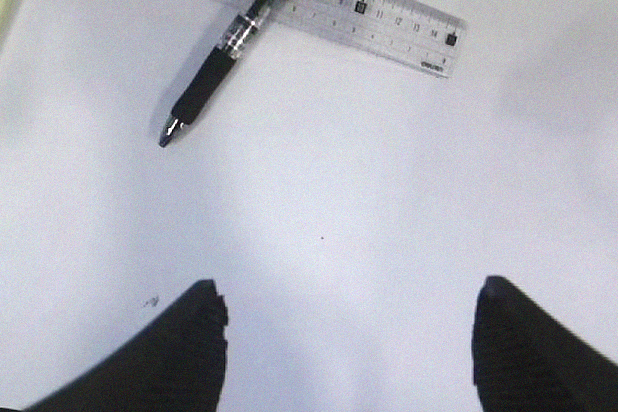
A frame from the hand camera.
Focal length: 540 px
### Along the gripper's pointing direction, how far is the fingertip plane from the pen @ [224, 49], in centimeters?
Approximately 15.3 centimetres

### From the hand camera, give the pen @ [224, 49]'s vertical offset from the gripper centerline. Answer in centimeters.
Up: 2.5 centimetres

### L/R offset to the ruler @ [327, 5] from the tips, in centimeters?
Left: 0.6 centimetres

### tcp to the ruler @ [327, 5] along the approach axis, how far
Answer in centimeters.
Approximately 16.9 centimetres

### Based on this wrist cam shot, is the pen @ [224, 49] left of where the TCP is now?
Yep

